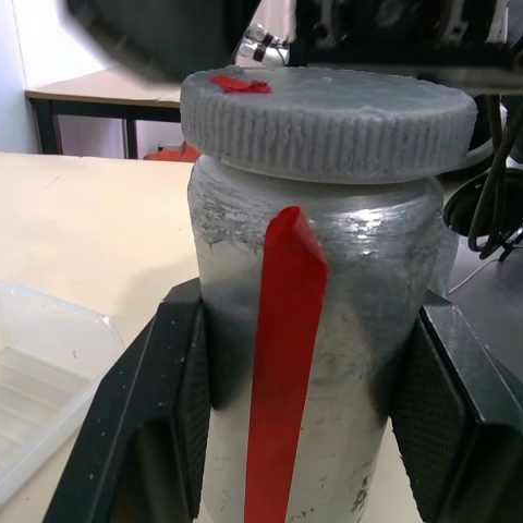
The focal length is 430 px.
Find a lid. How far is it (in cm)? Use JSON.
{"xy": [329, 125], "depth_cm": 5.6}
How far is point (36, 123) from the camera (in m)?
0.992
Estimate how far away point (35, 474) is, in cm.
19.7
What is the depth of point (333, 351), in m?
0.068
